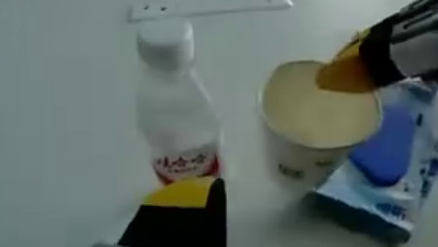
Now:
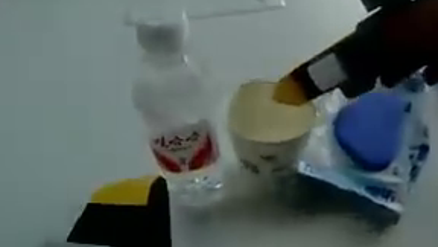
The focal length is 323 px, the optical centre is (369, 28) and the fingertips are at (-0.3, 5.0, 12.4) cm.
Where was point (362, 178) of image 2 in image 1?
[373, 195]
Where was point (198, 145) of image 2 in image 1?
[204, 167]
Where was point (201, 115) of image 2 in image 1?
[206, 136]
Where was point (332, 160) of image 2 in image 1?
[343, 177]
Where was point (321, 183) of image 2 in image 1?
[331, 201]
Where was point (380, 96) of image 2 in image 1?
[391, 109]
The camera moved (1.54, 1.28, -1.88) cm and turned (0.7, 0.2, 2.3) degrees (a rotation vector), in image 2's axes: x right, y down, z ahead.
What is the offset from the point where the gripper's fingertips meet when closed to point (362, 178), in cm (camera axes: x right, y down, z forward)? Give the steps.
In image 1: (373, 195)
Lens distortion: too large to triangulate
Estimated depth ~ 29.6 cm
Right of the camera ~ -0.6 cm
Down from the camera ~ 14.8 cm
From the fingertips = (right, down, depth) - fingertips = (-0.6, 14.8, 29.6) - (-0.3, 5.0, 12.4) = (-0.3, 9.8, 17.2) cm
If I closed now, would that point be between the fingertips? no
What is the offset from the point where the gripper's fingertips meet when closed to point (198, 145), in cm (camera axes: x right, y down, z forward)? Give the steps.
In image 1: (204, 167)
Lens distortion: too large to triangulate
Estimated depth ~ 18.8 cm
Right of the camera ~ -11.7 cm
Down from the camera ~ 7.9 cm
From the fingertips = (right, down, depth) - fingertips = (-11.7, 7.9, 18.8) - (-0.3, 5.0, 12.4) = (-11.4, 2.9, 6.4) cm
If I closed now, would that point be between the fingertips? no
